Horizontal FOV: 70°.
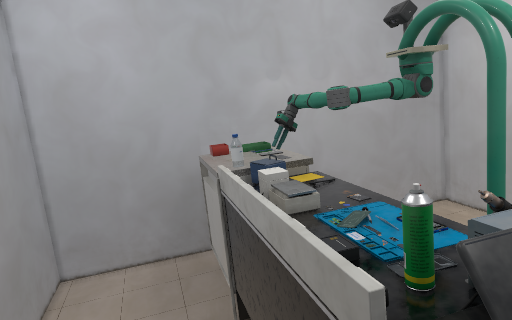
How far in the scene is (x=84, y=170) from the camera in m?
2.82

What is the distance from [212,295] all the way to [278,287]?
1.36 meters

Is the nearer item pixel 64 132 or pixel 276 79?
pixel 64 132

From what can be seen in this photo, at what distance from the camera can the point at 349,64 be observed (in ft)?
10.90

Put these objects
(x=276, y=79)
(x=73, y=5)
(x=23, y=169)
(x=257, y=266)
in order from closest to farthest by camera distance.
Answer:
(x=257, y=266)
(x=23, y=169)
(x=73, y=5)
(x=276, y=79)

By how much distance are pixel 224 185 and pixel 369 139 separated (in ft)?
6.82

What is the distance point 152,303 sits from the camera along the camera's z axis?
2.42m

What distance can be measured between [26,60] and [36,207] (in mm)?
1053

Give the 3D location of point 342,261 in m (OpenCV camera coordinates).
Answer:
(0.173, 0.203, 0.732)

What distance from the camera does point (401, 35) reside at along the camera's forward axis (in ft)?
11.26

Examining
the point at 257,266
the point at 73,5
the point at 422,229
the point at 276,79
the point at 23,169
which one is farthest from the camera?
the point at 276,79

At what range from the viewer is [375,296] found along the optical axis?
0.62m

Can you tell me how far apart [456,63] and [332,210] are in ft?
9.18

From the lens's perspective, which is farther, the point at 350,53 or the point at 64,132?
the point at 350,53

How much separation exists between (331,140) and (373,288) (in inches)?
111.19

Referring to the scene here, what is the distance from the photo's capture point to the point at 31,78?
2640 millimetres

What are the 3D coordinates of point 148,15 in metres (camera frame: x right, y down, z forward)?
(-0.824, -1.107, 2.801)

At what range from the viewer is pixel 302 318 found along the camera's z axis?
3.379 feet

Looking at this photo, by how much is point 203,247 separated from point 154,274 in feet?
1.59

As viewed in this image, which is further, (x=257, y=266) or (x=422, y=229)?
(x=257, y=266)

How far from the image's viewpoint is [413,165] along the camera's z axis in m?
3.67

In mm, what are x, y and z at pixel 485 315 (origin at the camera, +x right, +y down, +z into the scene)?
(407, 276, 648)

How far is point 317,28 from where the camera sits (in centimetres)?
319.3
